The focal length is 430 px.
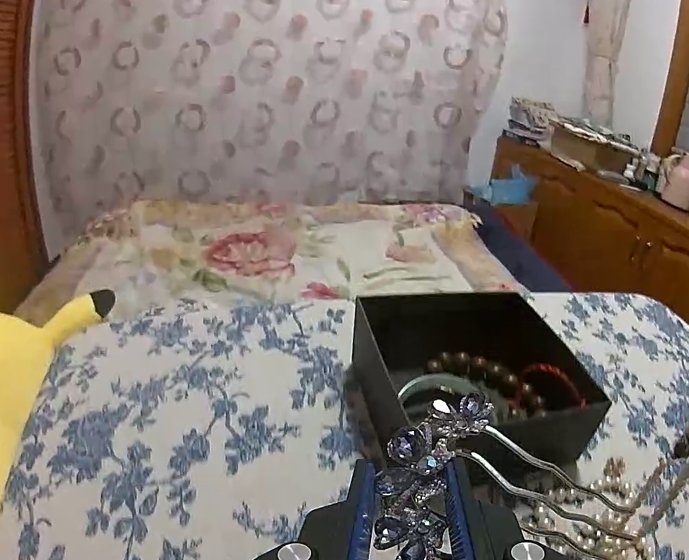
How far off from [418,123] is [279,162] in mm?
720

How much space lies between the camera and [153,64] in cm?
169.7

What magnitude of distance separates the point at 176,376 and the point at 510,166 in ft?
7.26

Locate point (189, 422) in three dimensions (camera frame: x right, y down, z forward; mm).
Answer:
(-104, 87, 257)

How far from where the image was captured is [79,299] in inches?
23.38

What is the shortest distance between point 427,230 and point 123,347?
1.15 meters

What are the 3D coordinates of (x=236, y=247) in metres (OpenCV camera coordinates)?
(-0.305, -0.099, 1.191)

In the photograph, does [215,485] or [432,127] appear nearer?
[215,485]

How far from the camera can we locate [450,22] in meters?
1.86

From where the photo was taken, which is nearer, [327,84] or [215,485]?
[215,485]

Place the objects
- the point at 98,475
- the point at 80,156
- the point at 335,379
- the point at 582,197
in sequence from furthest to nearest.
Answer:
the point at 80,156 → the point at 582,197 → the point at 335,379 → the point at 98,475

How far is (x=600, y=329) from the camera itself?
15.15 inches

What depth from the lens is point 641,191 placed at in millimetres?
1503

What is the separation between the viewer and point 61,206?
185.5 centimetres

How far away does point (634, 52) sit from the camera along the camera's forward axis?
162.9 cm

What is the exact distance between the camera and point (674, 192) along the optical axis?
1345mm

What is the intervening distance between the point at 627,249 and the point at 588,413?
152.2cm
